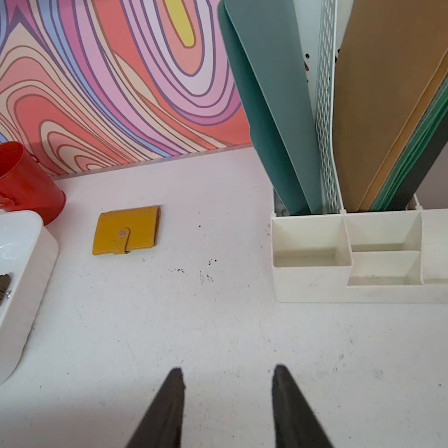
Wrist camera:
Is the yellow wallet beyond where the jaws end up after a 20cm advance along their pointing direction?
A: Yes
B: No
A
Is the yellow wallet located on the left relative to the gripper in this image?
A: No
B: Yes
B
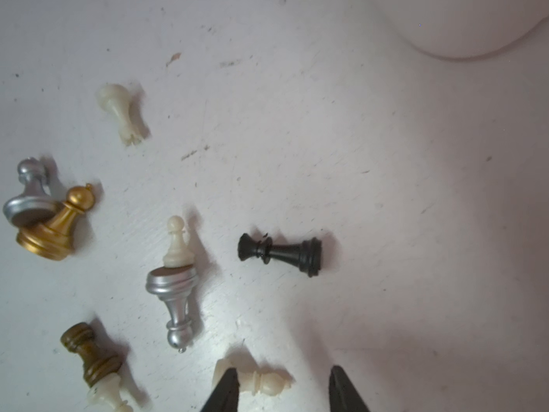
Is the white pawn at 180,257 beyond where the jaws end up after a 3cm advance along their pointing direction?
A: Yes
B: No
A
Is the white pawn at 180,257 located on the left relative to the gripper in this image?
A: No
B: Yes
B
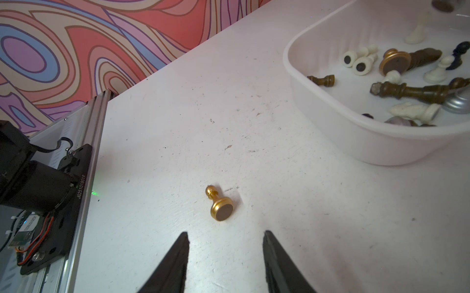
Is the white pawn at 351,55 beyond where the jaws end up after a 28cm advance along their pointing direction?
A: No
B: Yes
A
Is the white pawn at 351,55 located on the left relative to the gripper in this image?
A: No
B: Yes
A
